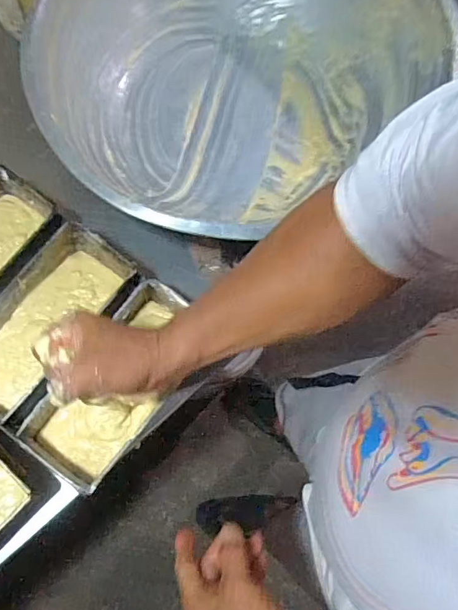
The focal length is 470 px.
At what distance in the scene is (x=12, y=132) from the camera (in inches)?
30.67

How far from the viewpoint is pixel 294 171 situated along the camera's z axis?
0.705 metres

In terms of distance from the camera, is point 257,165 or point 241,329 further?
point 257,165

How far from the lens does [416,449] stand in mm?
302

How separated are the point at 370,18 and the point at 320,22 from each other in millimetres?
66

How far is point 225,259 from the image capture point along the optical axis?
63.9 cm

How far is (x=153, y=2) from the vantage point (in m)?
0.730

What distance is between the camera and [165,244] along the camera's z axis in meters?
0.621

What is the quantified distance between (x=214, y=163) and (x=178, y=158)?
0.051 meters

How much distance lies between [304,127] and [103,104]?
27.5 centimetres

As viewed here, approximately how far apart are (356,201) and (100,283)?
32.4 cm

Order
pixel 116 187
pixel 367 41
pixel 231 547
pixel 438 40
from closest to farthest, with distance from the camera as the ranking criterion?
pixel 231 547
pixel 116 187
pixel 438 40
pixel 367 41

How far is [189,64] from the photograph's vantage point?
2.491ft

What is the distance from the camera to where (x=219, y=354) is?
40.2 centimetres

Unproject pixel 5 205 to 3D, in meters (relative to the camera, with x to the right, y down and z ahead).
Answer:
(-0.293, -0.116, 0.589)

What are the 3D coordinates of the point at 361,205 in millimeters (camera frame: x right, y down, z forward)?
(86, -61, 381)

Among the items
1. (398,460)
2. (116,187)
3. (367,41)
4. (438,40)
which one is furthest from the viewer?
(367,41)

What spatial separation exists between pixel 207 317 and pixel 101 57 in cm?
46.2

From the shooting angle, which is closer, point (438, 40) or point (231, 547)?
point (231, 547)

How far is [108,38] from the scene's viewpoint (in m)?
0.685

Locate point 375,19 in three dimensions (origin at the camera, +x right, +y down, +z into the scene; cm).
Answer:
(16.3, -33.4, 72.3)

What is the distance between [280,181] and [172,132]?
168 millimetres

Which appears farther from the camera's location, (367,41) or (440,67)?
(367,41)
